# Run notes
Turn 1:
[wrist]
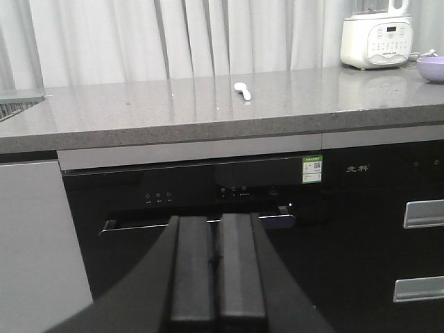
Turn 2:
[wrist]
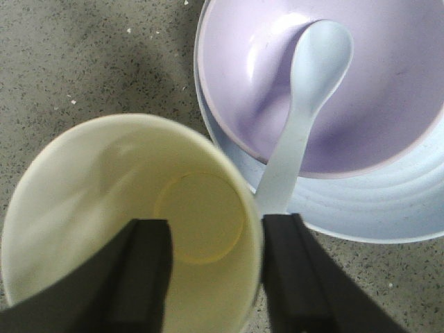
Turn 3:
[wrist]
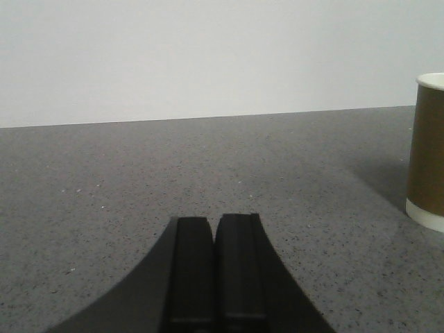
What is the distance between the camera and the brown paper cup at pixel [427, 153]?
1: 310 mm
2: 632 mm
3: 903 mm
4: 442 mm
1

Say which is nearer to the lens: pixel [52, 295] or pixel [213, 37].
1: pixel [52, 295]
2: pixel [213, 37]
1

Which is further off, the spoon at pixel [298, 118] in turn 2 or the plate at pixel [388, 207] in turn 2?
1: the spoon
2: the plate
2

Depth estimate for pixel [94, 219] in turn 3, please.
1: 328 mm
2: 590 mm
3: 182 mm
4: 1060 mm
1

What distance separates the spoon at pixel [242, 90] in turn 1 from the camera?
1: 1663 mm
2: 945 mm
2

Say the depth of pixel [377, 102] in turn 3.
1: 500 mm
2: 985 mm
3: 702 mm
3

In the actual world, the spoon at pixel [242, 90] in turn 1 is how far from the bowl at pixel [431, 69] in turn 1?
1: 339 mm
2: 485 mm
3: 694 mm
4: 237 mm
2

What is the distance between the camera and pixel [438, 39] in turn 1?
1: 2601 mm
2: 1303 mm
2

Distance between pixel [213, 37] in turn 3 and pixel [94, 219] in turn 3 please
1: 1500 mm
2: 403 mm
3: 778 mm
2

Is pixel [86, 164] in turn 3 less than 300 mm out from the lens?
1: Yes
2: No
2

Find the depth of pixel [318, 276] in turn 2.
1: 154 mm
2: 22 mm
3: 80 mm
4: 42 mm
3

